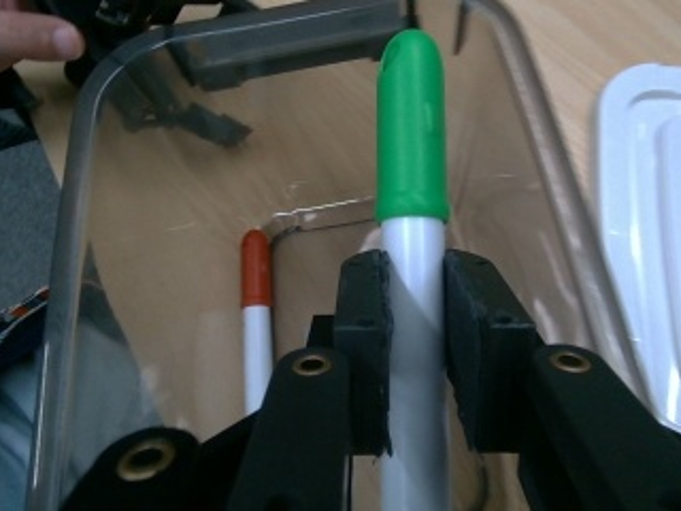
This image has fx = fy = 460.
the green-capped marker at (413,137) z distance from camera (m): 0.112
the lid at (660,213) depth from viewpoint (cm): 25.7
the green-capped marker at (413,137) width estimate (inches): 0.7
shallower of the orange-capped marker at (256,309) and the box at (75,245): box
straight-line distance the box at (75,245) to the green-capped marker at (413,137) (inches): 4.6
